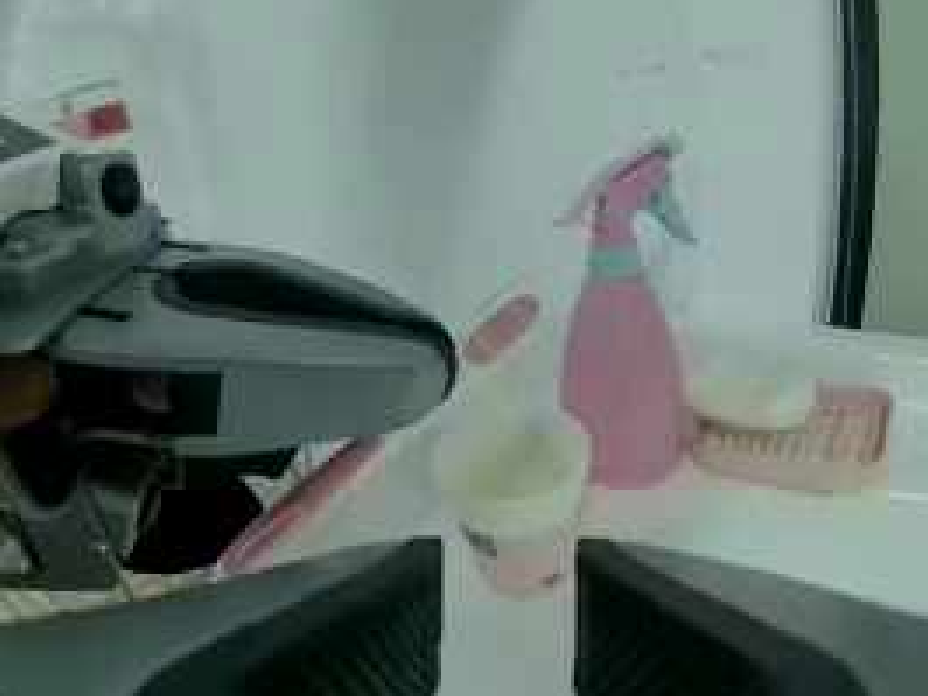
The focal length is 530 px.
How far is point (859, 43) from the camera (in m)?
0.369
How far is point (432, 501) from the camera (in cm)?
32.6
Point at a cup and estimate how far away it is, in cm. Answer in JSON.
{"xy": [509, 466], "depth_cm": 23.7}
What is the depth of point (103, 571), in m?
0.135
